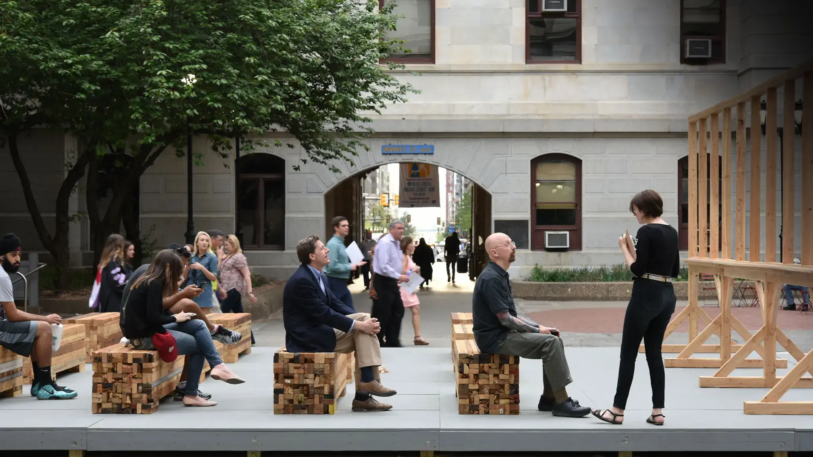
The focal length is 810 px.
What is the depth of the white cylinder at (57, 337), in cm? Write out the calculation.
Opposite edges: (56, 323), (56, 351)
Actual span ≈ 27.1 cm
Apparent span = 351 − 323 = 28 px
Depth = focal length × actual span ÷ apparent span = 810 × 27.1 ÷ 28 = 784.0 cm
